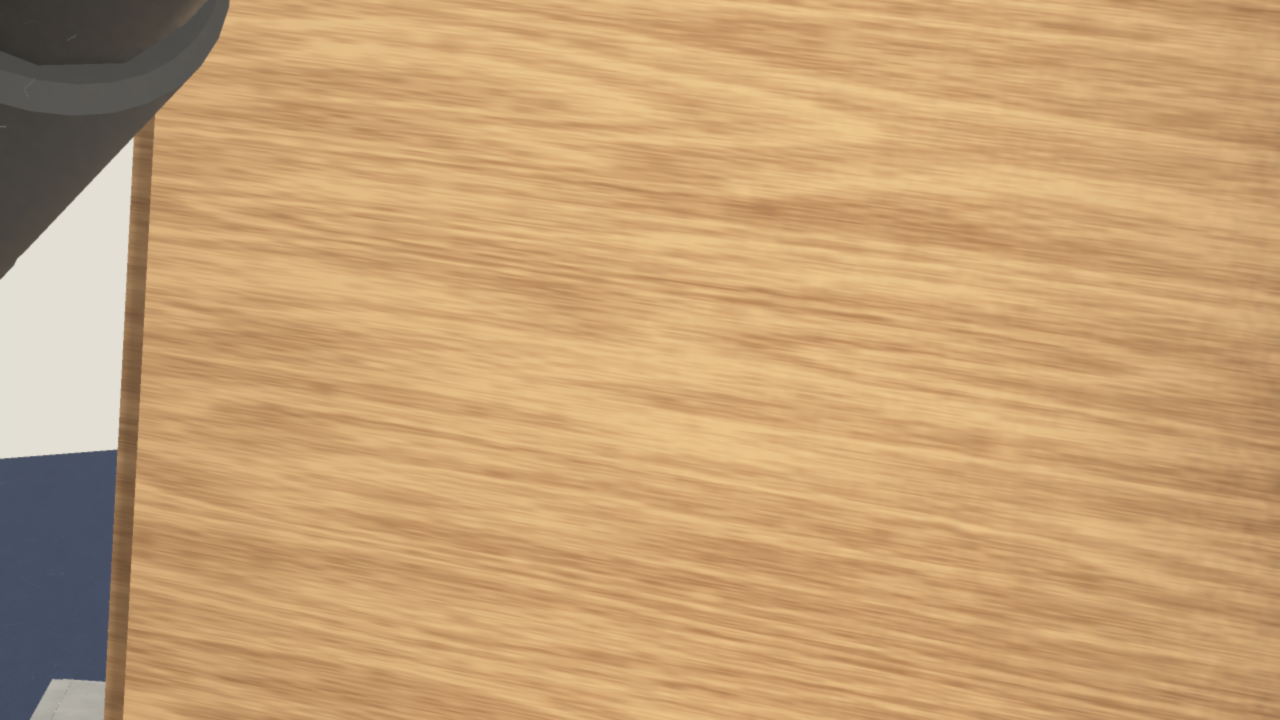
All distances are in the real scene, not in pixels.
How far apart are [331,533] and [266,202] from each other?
6.7cm

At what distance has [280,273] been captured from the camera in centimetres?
63.0

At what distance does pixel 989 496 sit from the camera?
578 mm

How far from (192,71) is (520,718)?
215mm

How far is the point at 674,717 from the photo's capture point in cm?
60.9

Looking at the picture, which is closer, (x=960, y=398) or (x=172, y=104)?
(x=960, y=398)

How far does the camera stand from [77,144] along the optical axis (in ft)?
1.425

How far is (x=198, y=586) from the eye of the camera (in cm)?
64.8

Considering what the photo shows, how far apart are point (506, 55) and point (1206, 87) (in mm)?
134

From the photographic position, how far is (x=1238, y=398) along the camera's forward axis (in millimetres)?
558

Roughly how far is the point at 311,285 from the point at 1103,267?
0.160m

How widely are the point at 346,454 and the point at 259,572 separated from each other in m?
0.033

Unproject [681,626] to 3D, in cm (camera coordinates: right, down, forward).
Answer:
(0.8, 5.1, 60.6)

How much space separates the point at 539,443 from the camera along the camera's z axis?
61.3cm

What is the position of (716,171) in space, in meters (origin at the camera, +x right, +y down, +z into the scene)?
(0.014, -0.035, 0.591)

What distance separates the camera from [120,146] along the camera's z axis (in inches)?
17.68

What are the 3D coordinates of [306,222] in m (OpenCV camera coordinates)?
(-0.066, -0.027, 0.627)

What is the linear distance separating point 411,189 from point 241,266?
42 mm

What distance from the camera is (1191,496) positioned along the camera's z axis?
1.849ft

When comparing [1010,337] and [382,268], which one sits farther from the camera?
[382,268]
